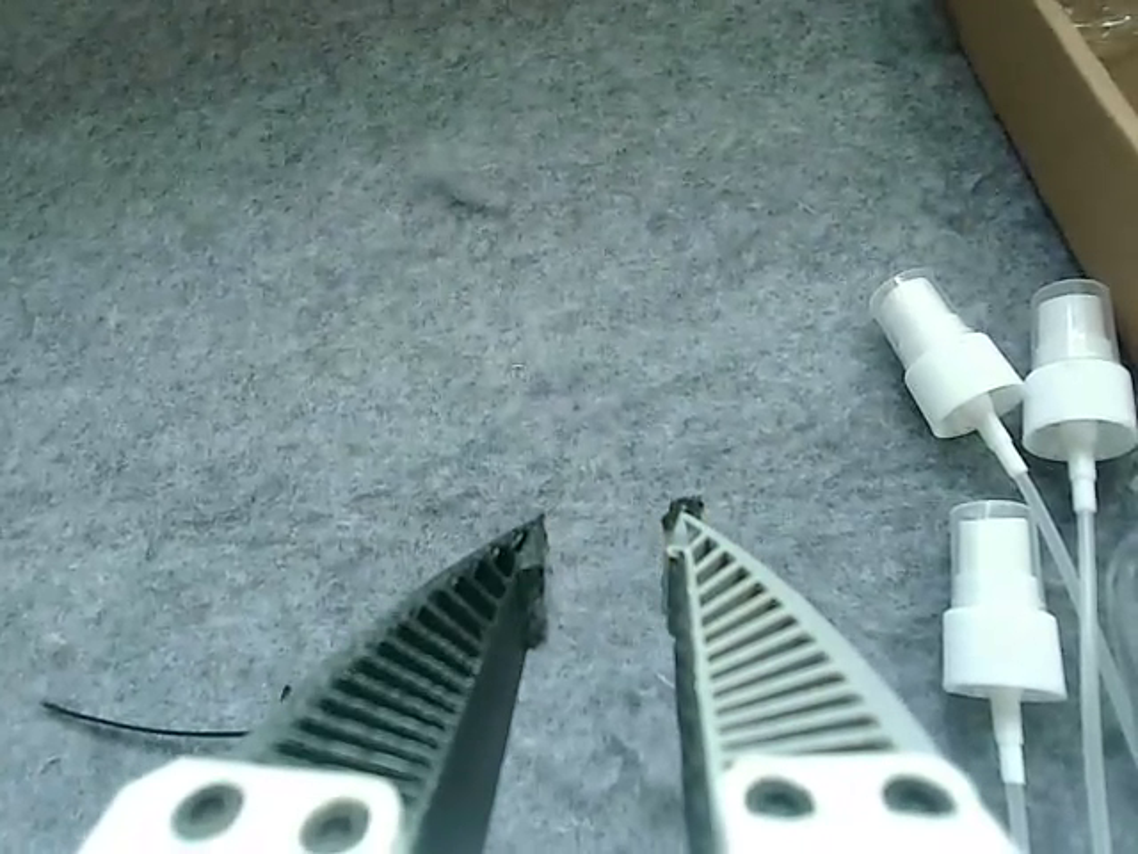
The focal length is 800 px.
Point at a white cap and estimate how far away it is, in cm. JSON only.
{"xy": [962, 381], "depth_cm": 19.5}
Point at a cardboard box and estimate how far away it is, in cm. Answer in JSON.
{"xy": [1064, 102], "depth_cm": 20.3}
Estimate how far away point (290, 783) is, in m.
0.08
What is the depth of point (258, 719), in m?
0.21
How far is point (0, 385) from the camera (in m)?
0.28
